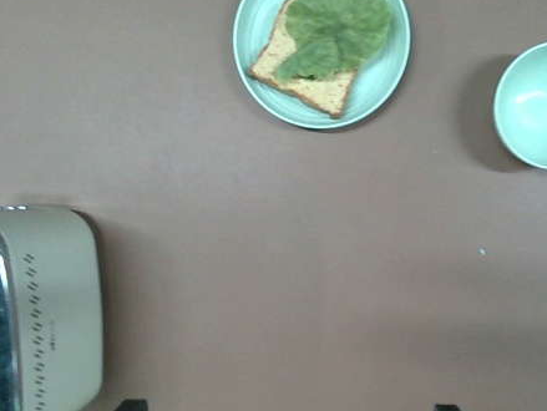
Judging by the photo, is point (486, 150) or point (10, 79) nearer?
point (486, 150)

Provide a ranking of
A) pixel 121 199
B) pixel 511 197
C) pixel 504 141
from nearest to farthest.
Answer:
pixel 504 141
pixel 511 197
pixel 121 199

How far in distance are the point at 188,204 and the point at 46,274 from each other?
175 millimetres

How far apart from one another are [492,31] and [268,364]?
476mm

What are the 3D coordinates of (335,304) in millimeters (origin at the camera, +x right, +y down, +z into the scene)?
(76, 120, 576)

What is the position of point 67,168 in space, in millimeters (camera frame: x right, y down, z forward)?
(-249, -43, 621)

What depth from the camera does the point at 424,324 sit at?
561mm

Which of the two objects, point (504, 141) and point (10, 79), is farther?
point (10, 79)

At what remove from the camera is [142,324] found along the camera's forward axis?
0.609m

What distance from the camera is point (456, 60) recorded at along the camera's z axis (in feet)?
1.826

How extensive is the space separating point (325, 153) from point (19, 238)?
12.99 inches

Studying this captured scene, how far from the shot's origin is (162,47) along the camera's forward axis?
0.604 metres

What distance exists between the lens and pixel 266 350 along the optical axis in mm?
588

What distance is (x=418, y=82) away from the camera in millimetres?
563

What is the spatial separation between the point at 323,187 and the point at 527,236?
9.83 inches

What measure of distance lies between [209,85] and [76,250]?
0.801 feet

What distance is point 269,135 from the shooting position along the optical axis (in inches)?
23.11

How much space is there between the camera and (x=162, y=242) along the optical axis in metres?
0.605

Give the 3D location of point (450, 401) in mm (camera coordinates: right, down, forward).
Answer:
(217, 240, 555)

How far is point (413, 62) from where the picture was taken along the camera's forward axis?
56.3cm

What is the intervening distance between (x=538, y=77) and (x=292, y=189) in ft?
1.009

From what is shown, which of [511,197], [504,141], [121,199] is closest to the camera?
[504,141]
